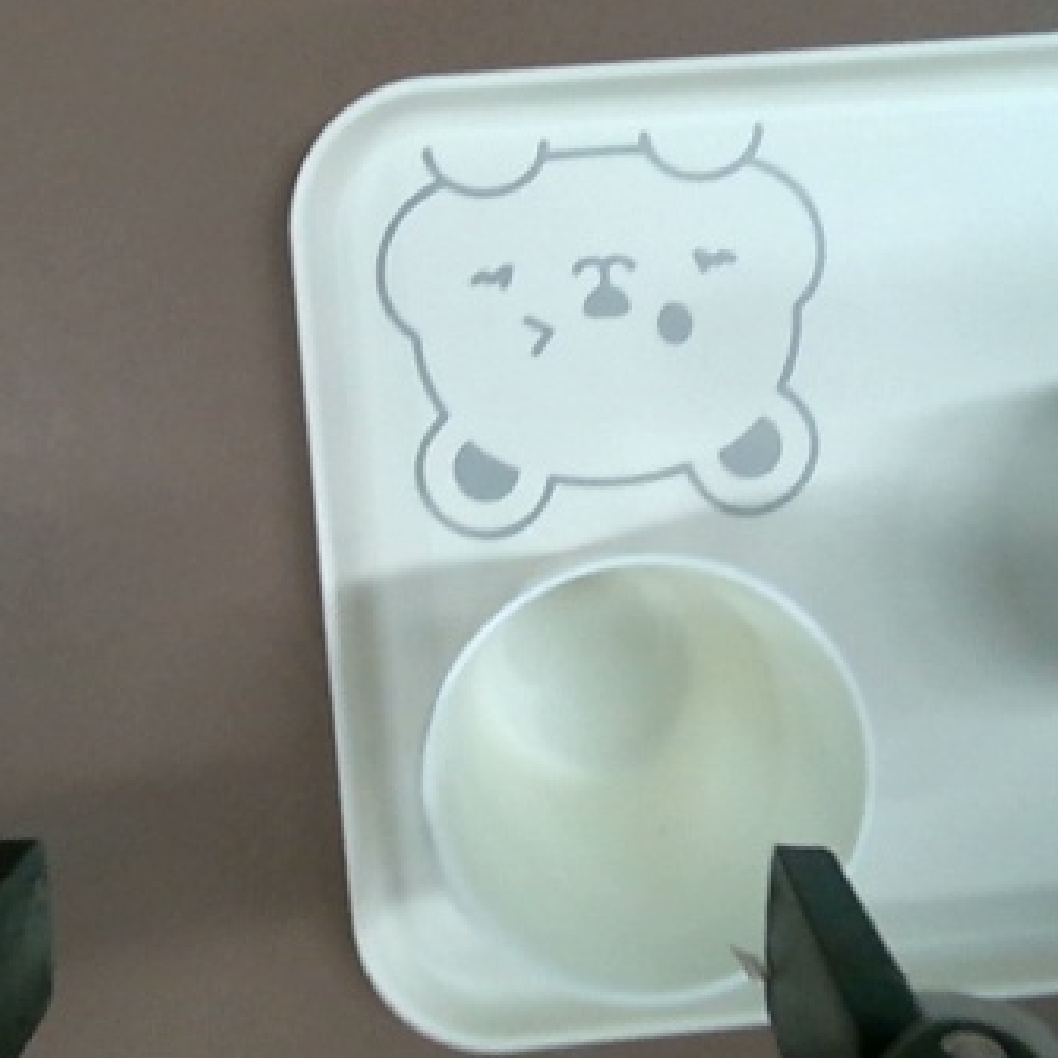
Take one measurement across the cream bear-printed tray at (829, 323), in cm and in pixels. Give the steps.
Actual size ≈ 21.9 cm
Edges: (882, 48), (949, 987)
Size in pixels = √((949 - 882)² + (987 - 48)²) = 941 px
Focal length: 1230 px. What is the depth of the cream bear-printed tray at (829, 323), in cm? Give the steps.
Distance = focal length · actual size / size in pixels = 1230 · 21.9 / 941 = 28.6 cm
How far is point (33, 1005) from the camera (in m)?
0.147
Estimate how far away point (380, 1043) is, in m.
0.291
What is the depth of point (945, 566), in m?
0.288
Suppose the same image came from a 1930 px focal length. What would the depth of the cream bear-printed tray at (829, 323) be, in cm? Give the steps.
Distance = focal length · actual size / size in pixels = 1930 · 21.9 / 941 = 44.9 cm
